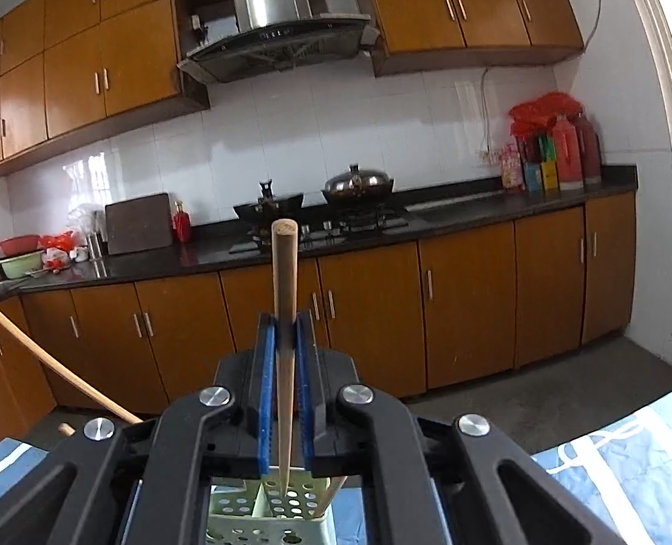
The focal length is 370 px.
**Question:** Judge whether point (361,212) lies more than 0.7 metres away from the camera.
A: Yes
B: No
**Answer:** A

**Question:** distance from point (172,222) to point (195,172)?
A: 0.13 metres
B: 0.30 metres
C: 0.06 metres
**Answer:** B

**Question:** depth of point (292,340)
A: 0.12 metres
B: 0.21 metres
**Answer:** A

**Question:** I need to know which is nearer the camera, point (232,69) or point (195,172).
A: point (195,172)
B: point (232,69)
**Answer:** B

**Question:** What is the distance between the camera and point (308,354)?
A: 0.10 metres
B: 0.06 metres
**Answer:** A

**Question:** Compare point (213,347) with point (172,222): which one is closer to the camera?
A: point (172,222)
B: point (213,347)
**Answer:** B

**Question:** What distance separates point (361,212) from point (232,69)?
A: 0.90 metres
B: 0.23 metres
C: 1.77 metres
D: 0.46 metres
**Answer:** A

